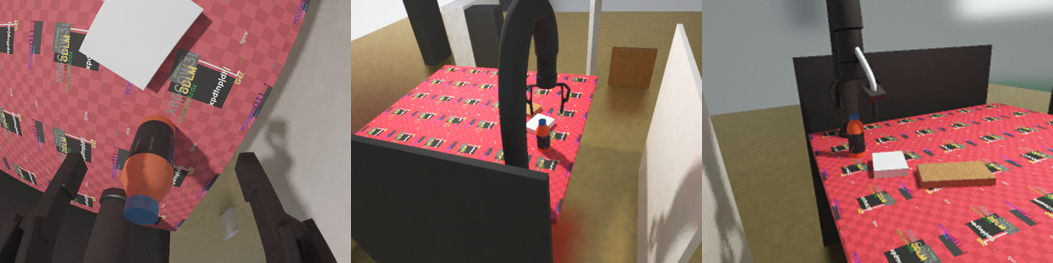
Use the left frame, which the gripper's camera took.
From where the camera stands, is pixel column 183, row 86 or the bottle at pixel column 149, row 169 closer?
the bottle at pixel column 149, row 169
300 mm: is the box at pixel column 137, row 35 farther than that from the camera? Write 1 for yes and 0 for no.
0
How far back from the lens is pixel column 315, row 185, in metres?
0.366 m
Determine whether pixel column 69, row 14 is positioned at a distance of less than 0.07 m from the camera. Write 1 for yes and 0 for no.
0
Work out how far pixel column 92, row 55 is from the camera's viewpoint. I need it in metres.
0.165 m
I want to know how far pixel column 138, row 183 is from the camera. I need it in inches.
5.7 in
